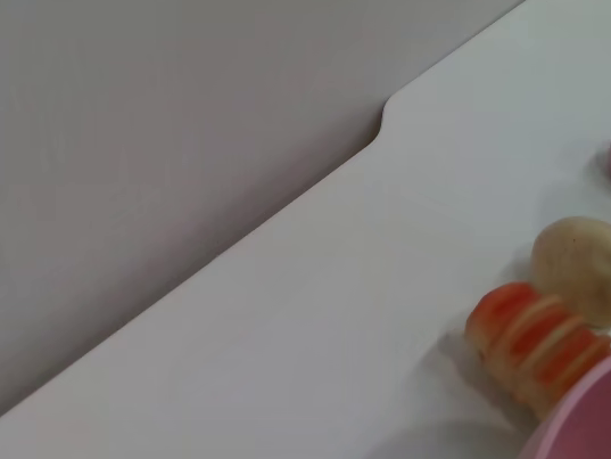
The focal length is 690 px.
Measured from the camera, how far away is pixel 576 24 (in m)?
0.626

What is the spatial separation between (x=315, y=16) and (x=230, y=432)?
0.803ft

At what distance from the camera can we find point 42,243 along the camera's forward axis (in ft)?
1.143

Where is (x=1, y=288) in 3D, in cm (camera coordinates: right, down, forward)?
(-14.8, 2.9, 34.4)

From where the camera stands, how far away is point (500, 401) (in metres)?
0.361

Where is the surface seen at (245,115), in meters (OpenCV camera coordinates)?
(-0.036, -0.068, 0.418)

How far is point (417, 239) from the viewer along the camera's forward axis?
440 mm

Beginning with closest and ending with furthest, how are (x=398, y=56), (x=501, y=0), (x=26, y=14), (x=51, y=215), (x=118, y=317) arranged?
(x=26, y=14) < (x=51, y=215) < (x=118, y=317) < (x=398, y=56) < (x=501, y=0)

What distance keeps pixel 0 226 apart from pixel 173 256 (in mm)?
125

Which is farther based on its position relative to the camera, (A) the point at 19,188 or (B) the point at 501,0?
(B) the point at 501,0

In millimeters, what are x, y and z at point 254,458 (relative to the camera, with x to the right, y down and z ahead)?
(-25, 111, 337)

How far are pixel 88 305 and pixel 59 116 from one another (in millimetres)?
124

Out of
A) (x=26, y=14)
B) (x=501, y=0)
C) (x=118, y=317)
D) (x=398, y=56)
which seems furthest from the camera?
(x=501, y=0)

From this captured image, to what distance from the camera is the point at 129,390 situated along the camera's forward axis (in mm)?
362

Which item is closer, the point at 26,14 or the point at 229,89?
the point at 26,14

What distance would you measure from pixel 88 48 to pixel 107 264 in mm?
130

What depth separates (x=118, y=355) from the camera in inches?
14.84

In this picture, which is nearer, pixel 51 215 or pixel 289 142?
pixel 51 215

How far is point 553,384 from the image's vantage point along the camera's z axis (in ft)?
1.034

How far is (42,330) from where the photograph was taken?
1.245ft

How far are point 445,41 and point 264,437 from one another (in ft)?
1.206

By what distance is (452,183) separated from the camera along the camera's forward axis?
0.477 metres
